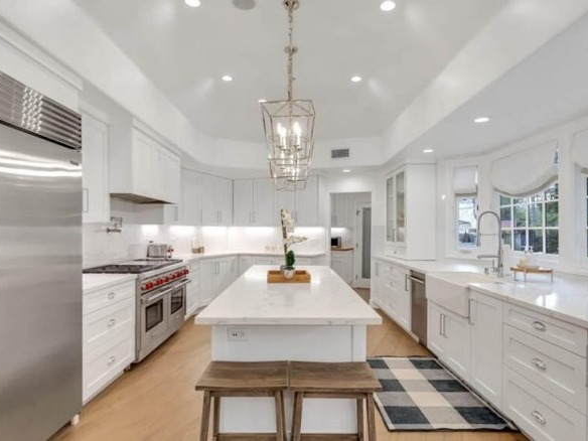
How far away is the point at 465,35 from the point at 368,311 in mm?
2227

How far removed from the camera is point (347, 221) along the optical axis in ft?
25.5

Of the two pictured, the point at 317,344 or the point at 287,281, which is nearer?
the point at 317,344

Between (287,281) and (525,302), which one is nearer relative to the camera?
(525,302)

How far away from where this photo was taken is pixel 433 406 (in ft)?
8.41

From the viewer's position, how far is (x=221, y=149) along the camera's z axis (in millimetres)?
5669

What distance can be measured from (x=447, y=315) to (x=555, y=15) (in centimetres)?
245

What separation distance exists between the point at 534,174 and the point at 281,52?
2800 millimetres

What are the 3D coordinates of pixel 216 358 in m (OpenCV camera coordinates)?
(-0.43, 0.77, 1.86)

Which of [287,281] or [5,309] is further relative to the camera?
[287,281]

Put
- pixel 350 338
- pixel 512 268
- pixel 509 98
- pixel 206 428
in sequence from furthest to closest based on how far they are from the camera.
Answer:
1. pixel 512 268
2. pixel 509 98
3. pixel 350 338
4. pixel 206 428

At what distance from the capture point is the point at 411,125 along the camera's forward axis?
13.0 feet

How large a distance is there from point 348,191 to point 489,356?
13.5 feet

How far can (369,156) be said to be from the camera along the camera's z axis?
5.48 m

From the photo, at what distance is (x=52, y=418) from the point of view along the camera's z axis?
204 cm

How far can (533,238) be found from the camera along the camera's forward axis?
3.61 m

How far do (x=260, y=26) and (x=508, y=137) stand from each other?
2.82 metres

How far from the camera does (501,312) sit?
7.74 ft

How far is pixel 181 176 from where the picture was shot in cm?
532

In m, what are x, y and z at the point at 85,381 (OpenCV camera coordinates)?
(-1.52, 1.17, 2.45)

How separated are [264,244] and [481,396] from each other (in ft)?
15.2

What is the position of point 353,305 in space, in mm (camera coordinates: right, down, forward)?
(354, 500, 1956)

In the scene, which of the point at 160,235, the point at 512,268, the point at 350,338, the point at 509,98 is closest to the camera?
the point at 350,338
